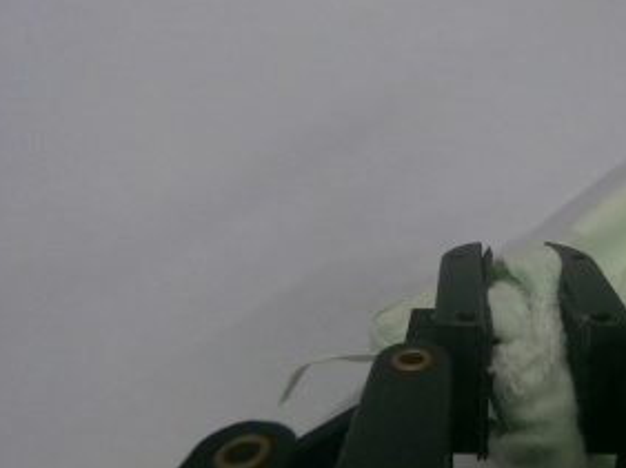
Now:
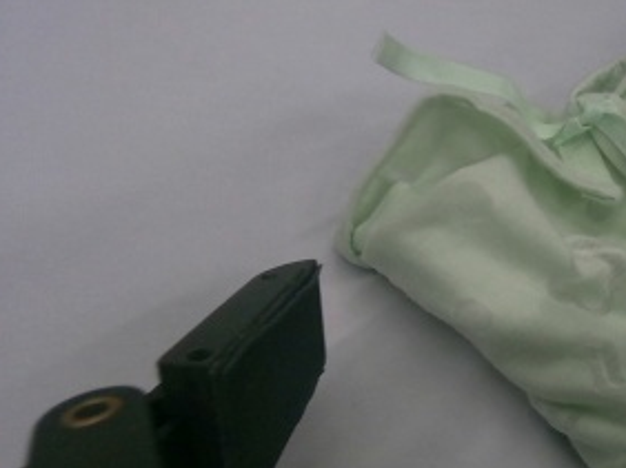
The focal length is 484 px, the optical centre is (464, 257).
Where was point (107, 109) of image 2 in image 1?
[301, 178]
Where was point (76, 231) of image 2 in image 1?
[300, 281]
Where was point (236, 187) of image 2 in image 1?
[401, 235]
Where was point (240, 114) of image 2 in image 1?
[395, 169]
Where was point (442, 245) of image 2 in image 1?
hidden
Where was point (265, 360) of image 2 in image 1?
on the gripper
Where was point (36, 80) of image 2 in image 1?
[252, 160]
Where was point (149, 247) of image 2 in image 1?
[349, 290]
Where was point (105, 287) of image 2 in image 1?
[325, 323]
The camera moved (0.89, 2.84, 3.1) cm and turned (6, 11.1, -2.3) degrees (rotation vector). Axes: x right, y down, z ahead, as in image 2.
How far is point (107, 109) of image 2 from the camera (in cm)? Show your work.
Same point in image 1: (301, 178)
Lens distortion: small
With the camera's turn undone = (301, 178) rotated by (-6, -11.1, 2.3) degrees = (193, 216)
Parallax in y = 216 − 109 = 107 px
Pixels from centre = 216 − 257 = -41 px
Depth = (focal length × move down − pixels from centre × move ahead) / parallax = (484 × 2.84 − (-41) × 3.1) / 107 = (1374.56 − (-127.1)) / 107 = 1501.66 / 107 = 14.0 cm
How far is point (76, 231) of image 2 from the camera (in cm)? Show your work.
Same point in image 1: (300, 281)
Lens distortion: small
With the camera's turn undone = (300, 281) rotated by (-6, -11.1, 2.3) degrees = (182, 328)
Parallax in x = 182 − 76 = 106 px
Pixels from centre = 182 − 464 = -282 px
Depth = (focal length × move right − pixels from centre × move ahead) / parallax = (484 × 0.89 − (-282) × 3.1) / 106 = (430.76 − (-874.2)) / 106 = 1304.96 / 106 = 12.3 cm
